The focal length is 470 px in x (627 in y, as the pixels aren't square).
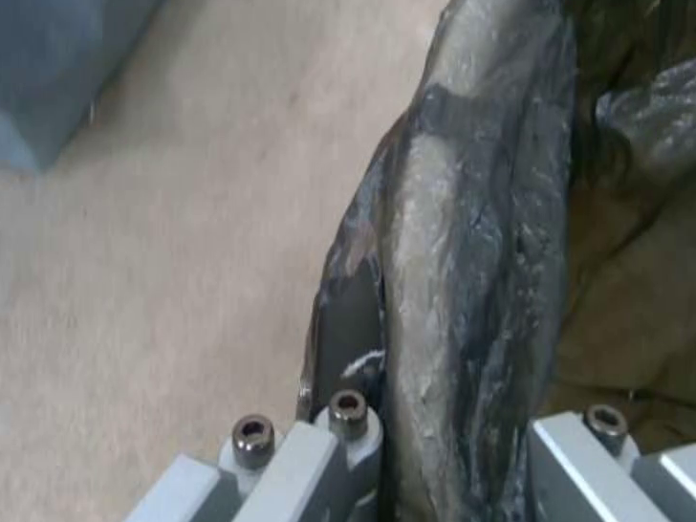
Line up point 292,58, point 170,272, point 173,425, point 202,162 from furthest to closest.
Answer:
point 292,58
point 202,162
point 170,272
point 173,425

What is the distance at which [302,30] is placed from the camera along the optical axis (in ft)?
2.385

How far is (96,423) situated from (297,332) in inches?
8.14

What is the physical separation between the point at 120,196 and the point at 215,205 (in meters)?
0.121

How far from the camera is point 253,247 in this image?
0.547 meters

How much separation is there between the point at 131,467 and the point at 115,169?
1.011ft

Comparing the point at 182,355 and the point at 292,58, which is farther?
the point at 292,58

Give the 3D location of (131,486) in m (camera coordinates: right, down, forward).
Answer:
(-0.195, 0.153, 0.411)

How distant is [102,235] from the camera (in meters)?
0.550

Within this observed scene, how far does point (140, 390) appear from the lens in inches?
17.91

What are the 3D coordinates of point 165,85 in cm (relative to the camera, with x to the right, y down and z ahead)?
(-25.7, -18.6, 66.9)

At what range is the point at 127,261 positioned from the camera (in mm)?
530

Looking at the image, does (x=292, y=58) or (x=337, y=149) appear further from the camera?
(x=292, y=58)

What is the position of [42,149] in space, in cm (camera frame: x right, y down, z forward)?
(-38.0, -10.4, 57.9)

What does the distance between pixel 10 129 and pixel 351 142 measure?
0.405 m

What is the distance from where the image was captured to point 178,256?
53.3cm

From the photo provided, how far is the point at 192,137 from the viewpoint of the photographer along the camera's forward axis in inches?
24.46

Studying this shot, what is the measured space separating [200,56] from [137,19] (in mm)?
101

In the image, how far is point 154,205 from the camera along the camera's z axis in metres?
0.567

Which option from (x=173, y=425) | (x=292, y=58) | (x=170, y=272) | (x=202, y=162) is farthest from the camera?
(x=292, y=58)

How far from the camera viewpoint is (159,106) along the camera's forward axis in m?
0.649

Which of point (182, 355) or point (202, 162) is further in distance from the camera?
point (202, 162)

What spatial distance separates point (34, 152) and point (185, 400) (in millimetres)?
326
